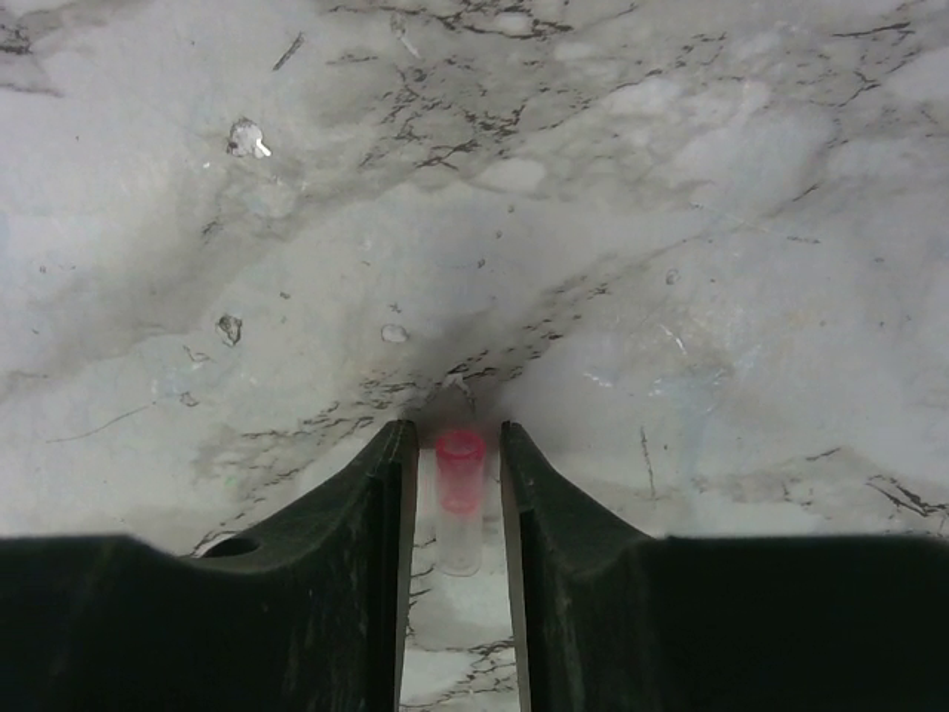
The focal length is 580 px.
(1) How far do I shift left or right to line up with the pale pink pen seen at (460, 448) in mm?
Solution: Right by 1 mm
